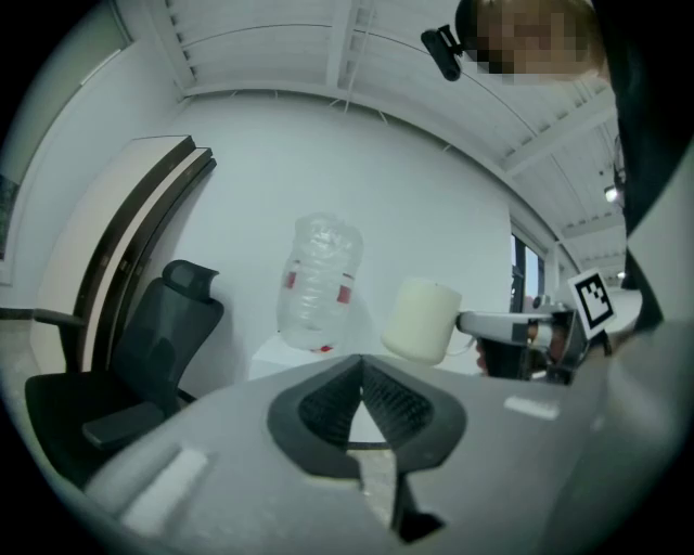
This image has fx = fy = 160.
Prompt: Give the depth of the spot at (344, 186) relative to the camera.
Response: 1019 millimetres

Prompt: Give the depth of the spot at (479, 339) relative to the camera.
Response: 154 millimetres

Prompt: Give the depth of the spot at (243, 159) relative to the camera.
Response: 908 millimetres

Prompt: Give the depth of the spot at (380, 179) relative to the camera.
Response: 1080 millimetres

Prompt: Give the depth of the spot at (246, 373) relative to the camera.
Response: 770 millimetres

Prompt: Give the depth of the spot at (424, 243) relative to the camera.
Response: 1075 millimetres

